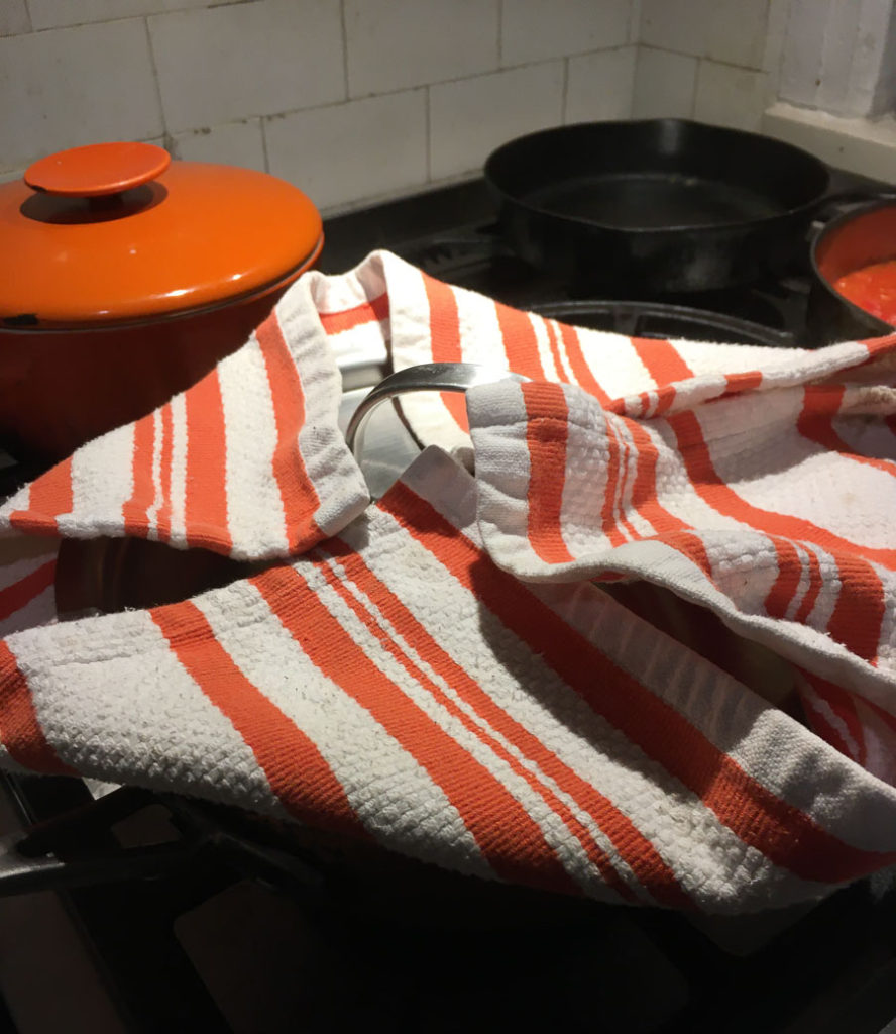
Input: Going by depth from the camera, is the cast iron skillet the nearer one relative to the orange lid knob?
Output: No
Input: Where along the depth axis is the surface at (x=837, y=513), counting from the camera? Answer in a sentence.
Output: It's roughly 28.0 inches from the lens.
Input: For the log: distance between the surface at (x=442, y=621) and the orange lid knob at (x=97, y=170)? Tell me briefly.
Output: ~14.8 inches
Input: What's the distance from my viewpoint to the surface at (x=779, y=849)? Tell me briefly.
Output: About 24.0 inches.
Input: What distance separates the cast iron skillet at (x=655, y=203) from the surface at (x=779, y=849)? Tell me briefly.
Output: Straight line: 25.6 inches.
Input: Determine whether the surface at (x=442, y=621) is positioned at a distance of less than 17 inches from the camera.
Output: No
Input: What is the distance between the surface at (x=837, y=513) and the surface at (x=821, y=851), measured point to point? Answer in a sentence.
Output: I get 7.2 inches.
